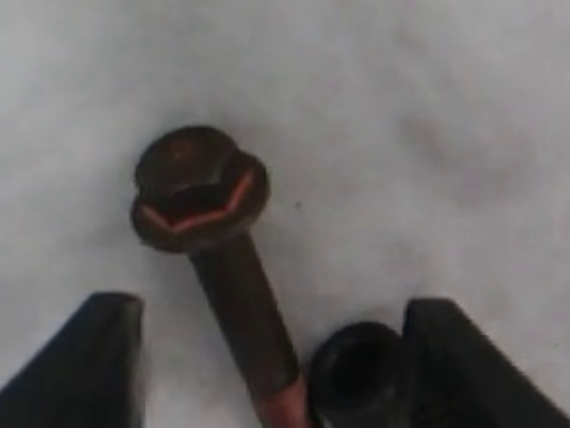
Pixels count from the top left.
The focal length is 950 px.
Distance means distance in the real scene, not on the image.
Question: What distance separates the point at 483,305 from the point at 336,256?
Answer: About 33 millimetres

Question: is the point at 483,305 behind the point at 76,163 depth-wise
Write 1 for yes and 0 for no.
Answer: 1

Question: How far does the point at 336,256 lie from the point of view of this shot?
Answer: About 163 millimetres

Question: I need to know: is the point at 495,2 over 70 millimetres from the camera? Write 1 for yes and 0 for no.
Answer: 1

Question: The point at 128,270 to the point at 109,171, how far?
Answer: About 18 millimetres

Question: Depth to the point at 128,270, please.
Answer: About 153 millimetres

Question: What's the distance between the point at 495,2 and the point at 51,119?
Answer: About 70 millimetres

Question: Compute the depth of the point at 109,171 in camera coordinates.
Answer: About 143 millimetres

